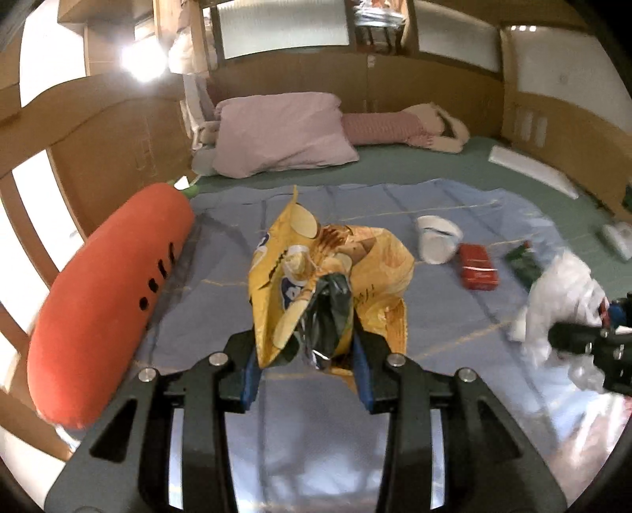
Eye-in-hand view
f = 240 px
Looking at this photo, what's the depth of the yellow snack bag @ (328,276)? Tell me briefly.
I'd estimate 9.2 centimeters.
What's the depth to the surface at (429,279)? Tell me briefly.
Close to 33.6 centimeters.
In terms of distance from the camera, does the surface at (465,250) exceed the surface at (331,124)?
no
